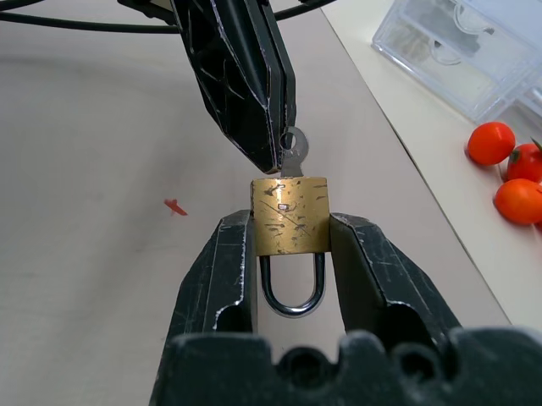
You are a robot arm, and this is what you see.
1. Tell me the distance from the viewpoint to the brass padlock.
9.6 cm
2. From this vantage point, how far off is the surface at (459,111)?
37.8 cm
3. Give a pixel on the key, and its distance along the optical axis in centimeters.
(293,155), 11.0 cm
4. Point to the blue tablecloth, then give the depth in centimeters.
The camera can't see the blue tablecloth from here.
